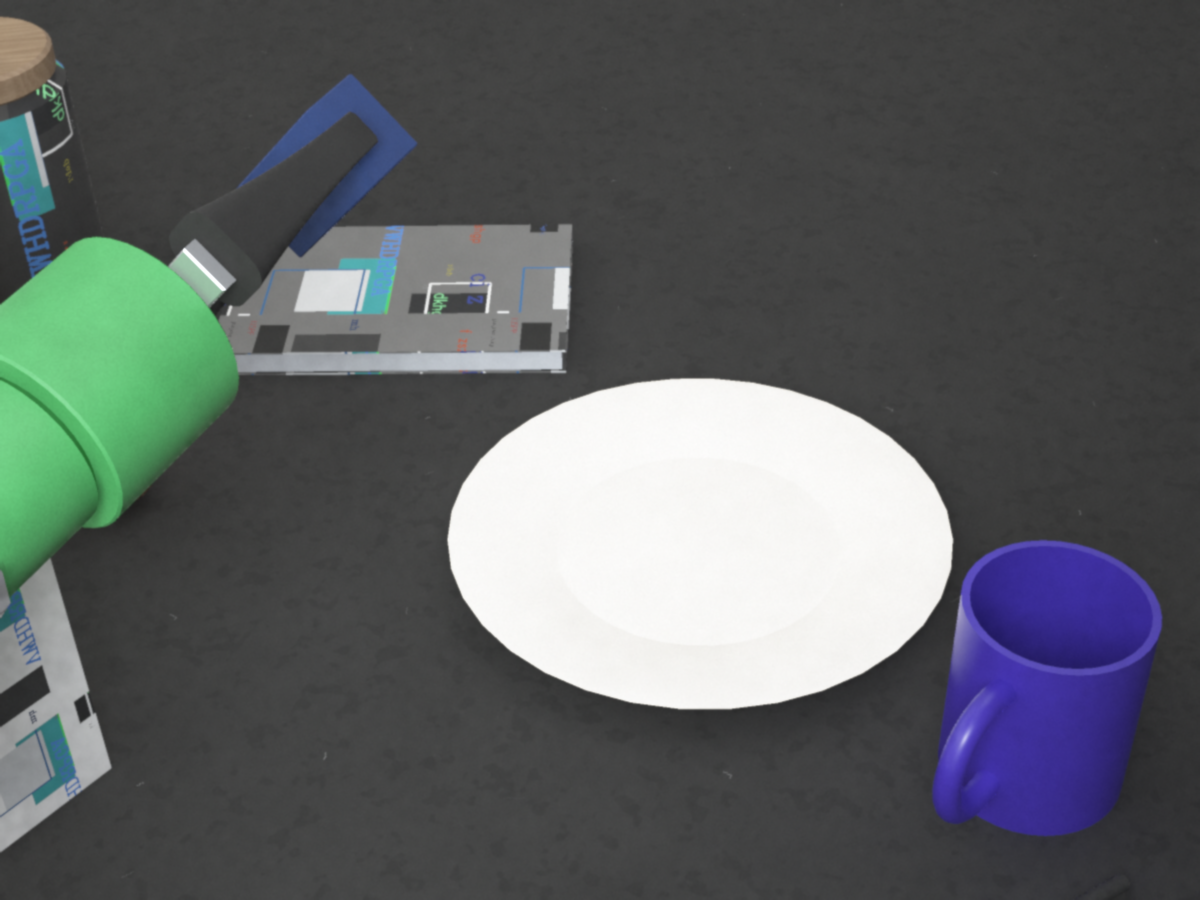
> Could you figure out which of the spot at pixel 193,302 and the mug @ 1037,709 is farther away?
the mug @ 1037,709
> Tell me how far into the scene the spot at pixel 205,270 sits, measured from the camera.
0.498 m
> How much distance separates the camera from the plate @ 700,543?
0.763 m
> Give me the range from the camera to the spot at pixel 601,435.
0.814 m
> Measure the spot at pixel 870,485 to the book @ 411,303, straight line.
0.269 m
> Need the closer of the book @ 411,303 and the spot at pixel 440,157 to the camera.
the book @ 411,303
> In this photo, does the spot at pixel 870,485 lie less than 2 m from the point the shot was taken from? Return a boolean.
true
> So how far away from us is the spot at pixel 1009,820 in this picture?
0.636 m
